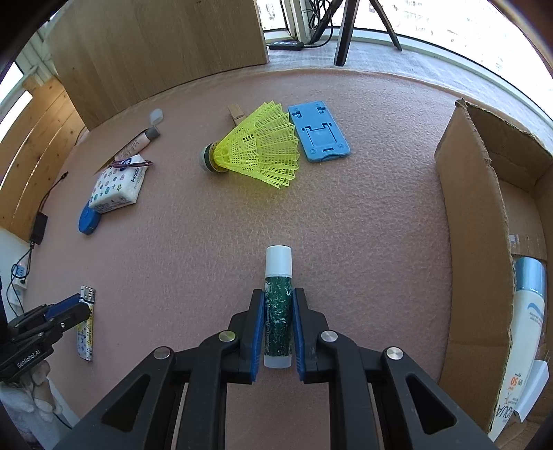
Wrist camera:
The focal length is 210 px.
Which of the two, the blue phone stand at pixel 319,129 or the small tube at pixel 136,143, is further from the camera?
the small tube
Distance of the white cap at pixel 279,262 from the lens? Measure in cm.
11.9 centimeters
what is distance of the point at 289,83 to the camera
Measure in cm.
21.1 centimeters
